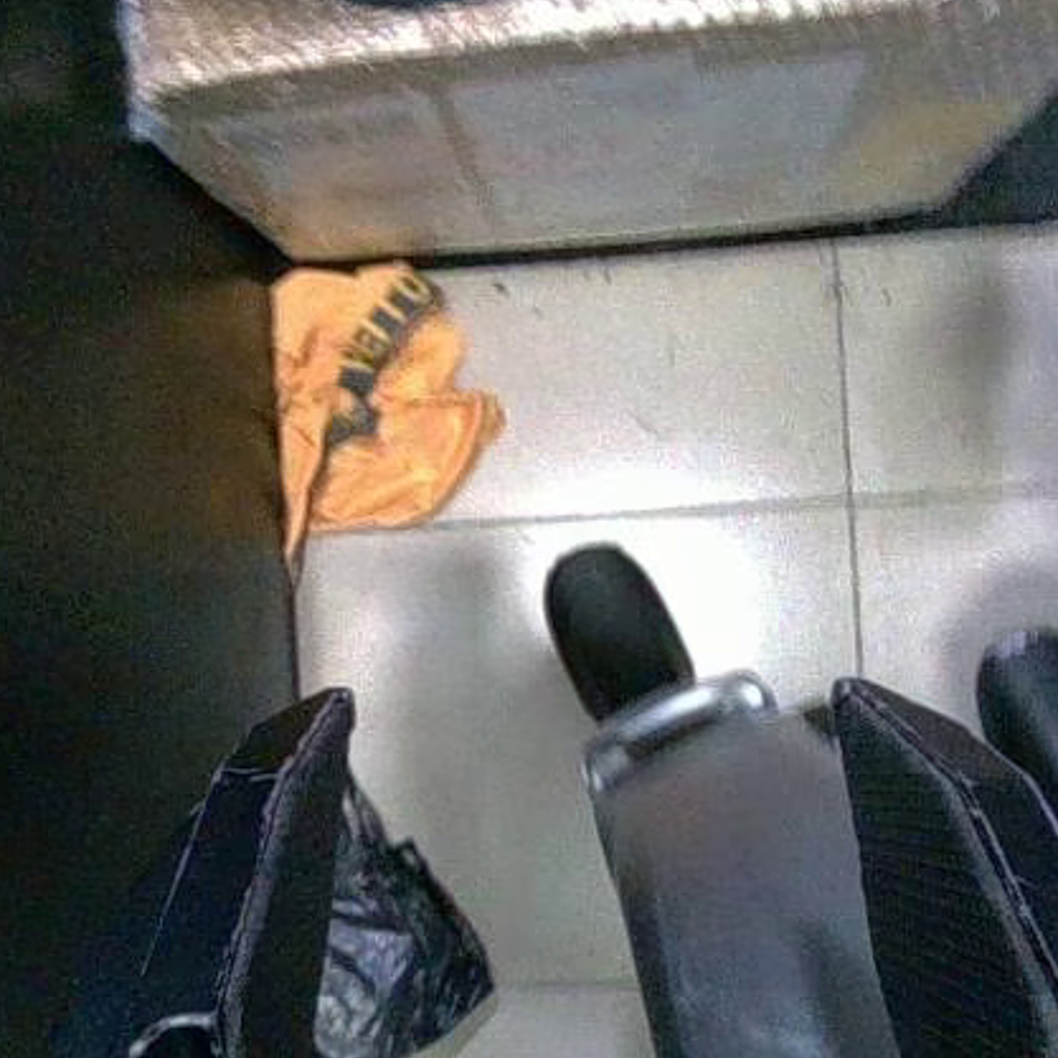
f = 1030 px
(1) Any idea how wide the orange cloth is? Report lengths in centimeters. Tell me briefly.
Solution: It's about 13.0cm across.
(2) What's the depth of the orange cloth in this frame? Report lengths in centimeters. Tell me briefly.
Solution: Somewhere near 62.9cm.
